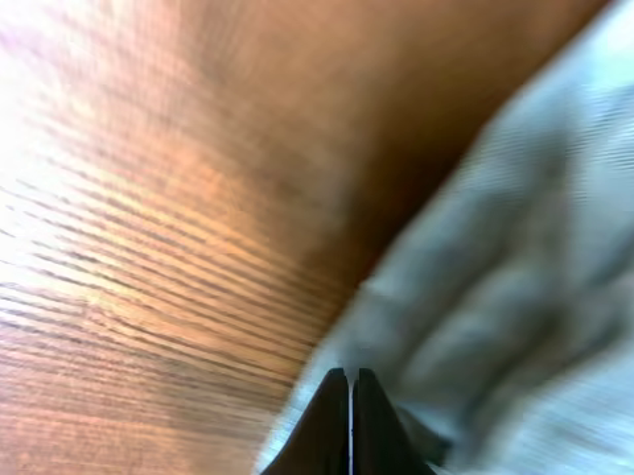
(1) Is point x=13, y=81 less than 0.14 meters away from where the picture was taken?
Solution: yes
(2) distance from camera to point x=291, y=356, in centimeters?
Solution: 11 centimeters
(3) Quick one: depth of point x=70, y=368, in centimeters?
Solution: 10 centimeters
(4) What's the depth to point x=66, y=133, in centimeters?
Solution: 8 centimeters
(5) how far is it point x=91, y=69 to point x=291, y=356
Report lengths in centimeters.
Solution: 8 centimeters
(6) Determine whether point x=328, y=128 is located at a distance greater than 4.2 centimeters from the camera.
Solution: yes
